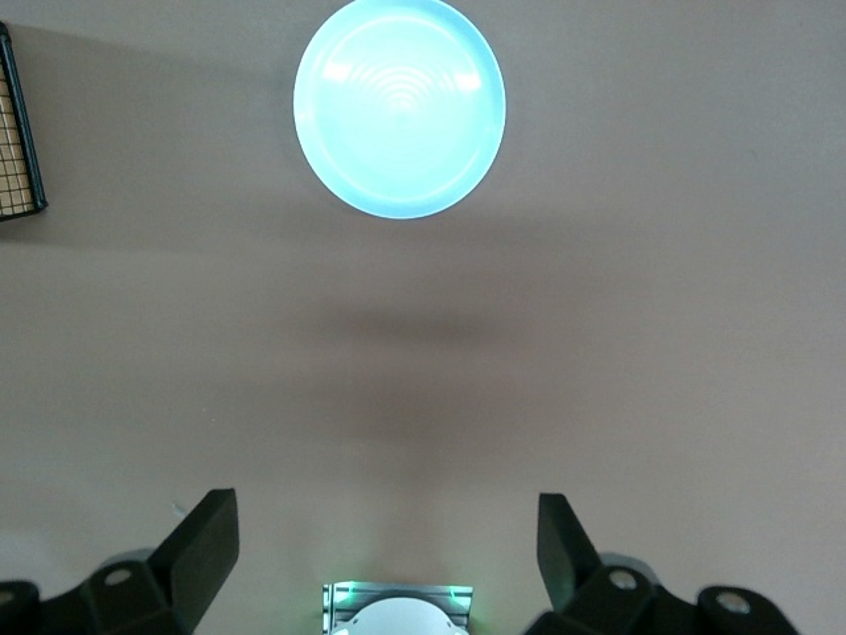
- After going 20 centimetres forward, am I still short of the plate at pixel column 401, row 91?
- yes
